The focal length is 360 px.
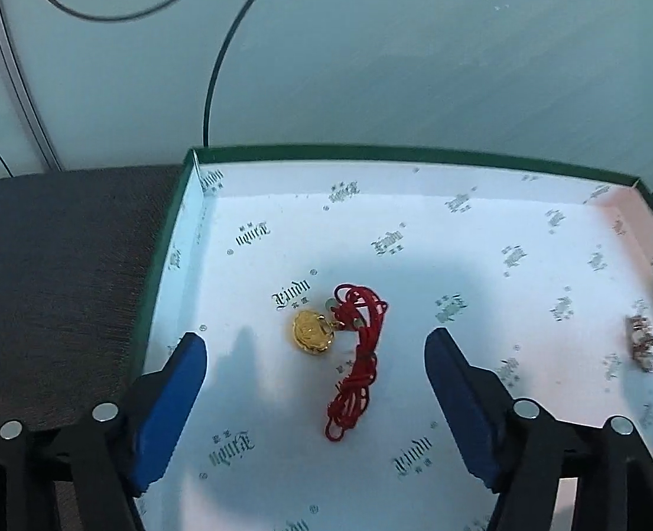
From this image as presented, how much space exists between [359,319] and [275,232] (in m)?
0.068

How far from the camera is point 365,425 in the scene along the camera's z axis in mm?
137

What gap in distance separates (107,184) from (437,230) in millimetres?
214

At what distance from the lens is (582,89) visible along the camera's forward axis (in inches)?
8.33

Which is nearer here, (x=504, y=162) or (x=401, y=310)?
(x=401, y=310)

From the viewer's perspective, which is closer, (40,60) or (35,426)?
(35,426)

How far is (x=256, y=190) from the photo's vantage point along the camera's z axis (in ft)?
0.660

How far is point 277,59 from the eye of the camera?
0.204m

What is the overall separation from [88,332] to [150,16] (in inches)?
7.48

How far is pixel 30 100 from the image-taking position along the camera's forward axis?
0.635 feet

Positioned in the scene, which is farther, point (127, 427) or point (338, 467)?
point (338, 467)

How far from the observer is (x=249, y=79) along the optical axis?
21.4cm

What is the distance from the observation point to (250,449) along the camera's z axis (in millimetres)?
128

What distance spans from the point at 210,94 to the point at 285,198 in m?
0.097

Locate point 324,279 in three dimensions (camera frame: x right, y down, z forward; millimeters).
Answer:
(-1, 7, 177)

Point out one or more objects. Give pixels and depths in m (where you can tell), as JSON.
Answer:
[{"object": "shallow green-edged box", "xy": [431, 154], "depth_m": 0.194}, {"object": "red cord necklace", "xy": [360, 358]}, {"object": "gold pendant", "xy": [311, 331], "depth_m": 0.157}]

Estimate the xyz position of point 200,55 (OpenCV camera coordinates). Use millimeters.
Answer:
(-81, -135, 195)

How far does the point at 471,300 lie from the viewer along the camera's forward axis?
175 millimetres
